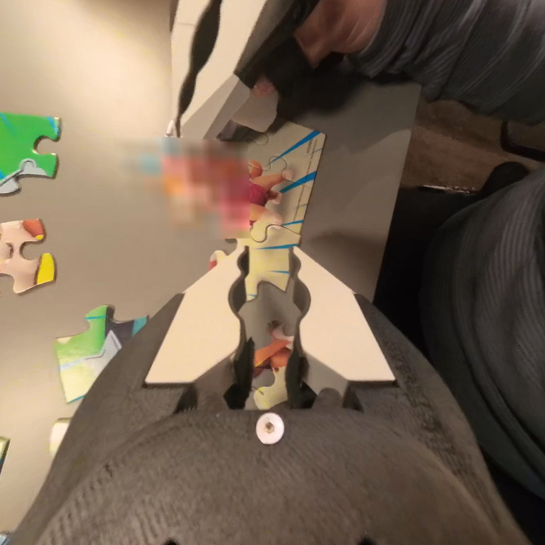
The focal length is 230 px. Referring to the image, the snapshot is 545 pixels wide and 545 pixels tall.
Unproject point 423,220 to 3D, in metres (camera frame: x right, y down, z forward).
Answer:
(0.214, -0.075, 0.326)

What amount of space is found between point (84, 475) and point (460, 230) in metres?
0.334

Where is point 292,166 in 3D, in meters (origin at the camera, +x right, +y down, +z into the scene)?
(0.016, -0.084, 0.181)

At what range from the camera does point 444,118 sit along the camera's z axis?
0.997m

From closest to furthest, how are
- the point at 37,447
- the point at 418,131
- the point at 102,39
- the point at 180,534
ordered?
1. the point at 180,534
2. the point at 37,447
3. the point at 102,39
4. the point at 418,131

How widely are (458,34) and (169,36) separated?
207mm

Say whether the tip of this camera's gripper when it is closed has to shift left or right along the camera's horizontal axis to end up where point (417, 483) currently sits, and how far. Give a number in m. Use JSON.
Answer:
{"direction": "right", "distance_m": 0.027}

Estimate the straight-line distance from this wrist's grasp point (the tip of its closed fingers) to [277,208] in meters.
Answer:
0.042

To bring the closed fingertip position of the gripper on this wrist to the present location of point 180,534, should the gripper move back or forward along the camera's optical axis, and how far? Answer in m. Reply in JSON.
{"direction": "back", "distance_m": 0.115}

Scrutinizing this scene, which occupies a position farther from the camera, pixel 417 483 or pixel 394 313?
pixel 394 313

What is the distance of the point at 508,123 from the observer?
0.309 meters

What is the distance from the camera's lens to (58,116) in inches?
6.37

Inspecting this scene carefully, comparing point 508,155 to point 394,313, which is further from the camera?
point 508,155

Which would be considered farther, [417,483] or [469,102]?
[469,102]

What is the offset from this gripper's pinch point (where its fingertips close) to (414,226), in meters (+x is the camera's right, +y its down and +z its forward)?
(0.200, -0.050, 0.169)

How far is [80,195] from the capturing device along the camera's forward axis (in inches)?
6.27

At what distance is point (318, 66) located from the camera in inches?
6.83

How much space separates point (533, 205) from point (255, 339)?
0.252 m

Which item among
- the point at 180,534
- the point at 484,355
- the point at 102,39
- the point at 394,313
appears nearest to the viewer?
the point at 180,534

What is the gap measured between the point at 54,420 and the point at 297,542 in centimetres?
18.5

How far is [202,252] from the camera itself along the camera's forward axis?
16.6 centimetres

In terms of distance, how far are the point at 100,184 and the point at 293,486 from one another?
0.660ft

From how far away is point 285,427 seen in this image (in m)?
0.051

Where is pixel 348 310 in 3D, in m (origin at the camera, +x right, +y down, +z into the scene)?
(0.029, 0.015, 0.087)

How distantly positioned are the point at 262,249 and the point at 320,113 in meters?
0.124

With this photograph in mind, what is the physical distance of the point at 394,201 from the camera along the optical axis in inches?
7.47

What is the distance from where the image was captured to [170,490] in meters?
0.042
